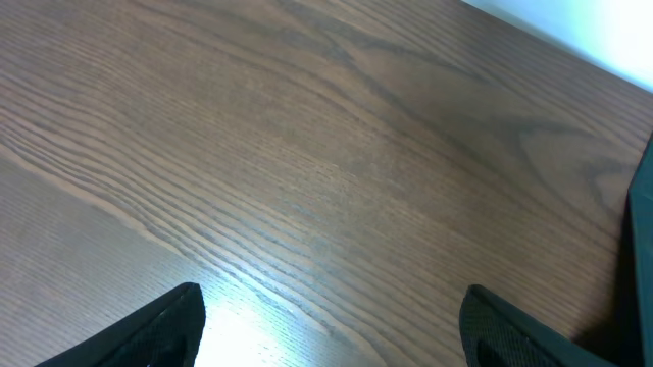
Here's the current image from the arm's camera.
In camera coordinates, pixel (291,173) has a depth of 0.323 metres.
The 3D distance between pixel (621,27) and pixel (513,209) comes to 0.213 metres.
The range from the camera to pixel (37,171) is 0.328 metres.
Straight-line distance, pixel (37,171) to pixel (291,173): 0.255 metres.
